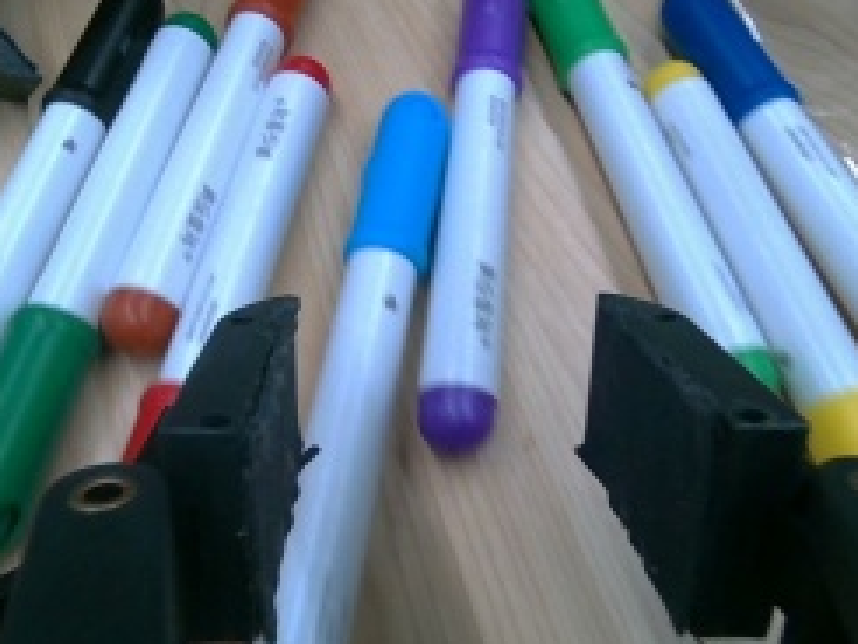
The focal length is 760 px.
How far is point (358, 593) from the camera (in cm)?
13.4
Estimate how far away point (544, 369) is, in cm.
15.6
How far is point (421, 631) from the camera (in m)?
0.131
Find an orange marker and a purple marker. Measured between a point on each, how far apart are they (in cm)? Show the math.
Orange marker: at (141, 306), depth ≈ 14.7 cm
Purple marker: at (467, 292), depth ≈ 14.8 cm
Difference across the image ≈ 6.3 cm
Depth difference = 14.8 − 14.7 = 0.1 cm
Distance = √(difference across the image² + depth difference²) = √(6.3² + 0.1²) = 6.3 cm
